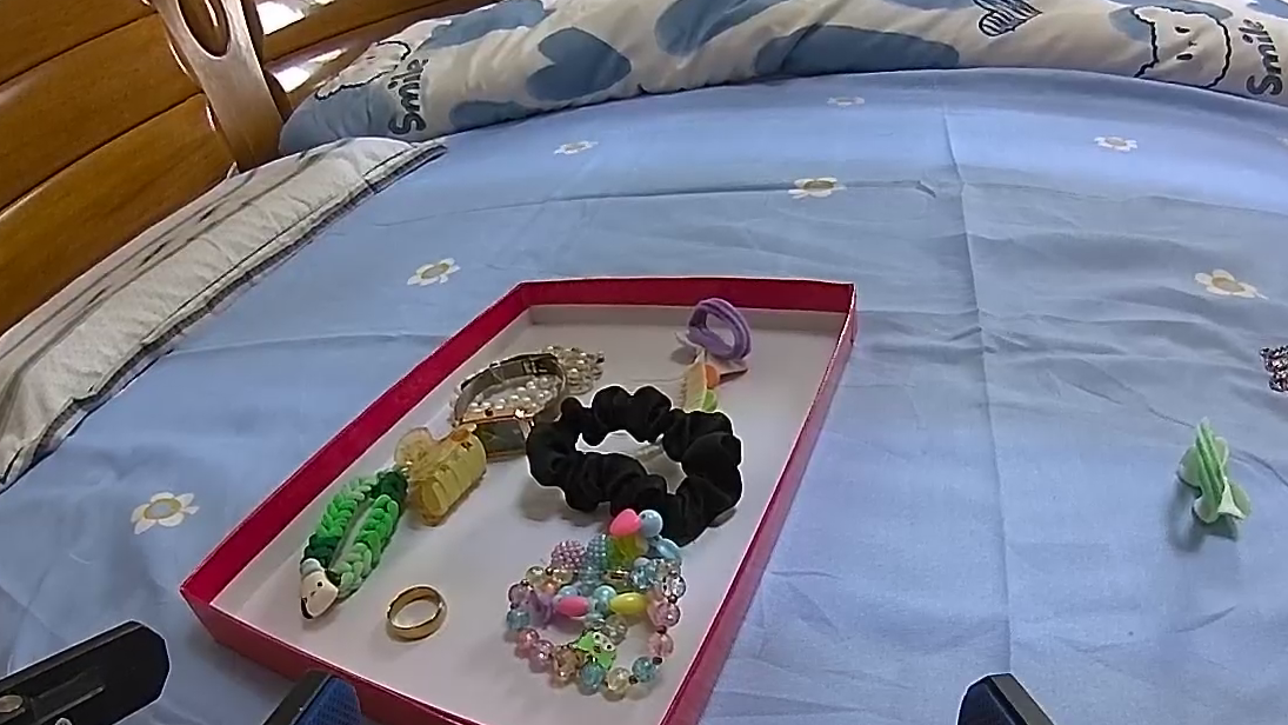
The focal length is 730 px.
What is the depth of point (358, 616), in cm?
26.1
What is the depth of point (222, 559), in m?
0.266
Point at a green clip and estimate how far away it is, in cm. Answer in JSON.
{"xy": [1203, 470], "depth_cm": 22.3}
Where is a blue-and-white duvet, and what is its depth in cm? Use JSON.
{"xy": [825, 7], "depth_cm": 80.2}
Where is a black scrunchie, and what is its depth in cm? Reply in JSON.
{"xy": [700, 443], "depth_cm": 27.1}
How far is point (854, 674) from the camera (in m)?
0.207
